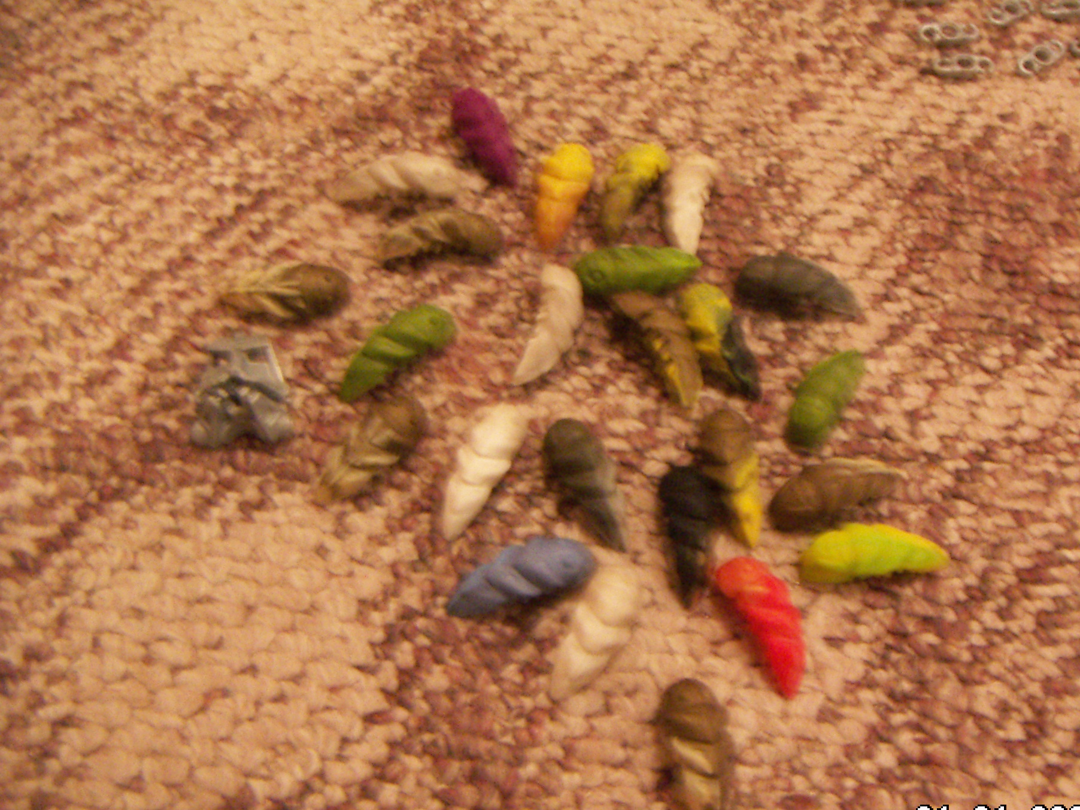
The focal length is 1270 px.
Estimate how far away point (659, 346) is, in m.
0.427
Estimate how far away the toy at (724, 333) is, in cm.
43.7
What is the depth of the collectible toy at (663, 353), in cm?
43.5
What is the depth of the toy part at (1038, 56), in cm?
51.4
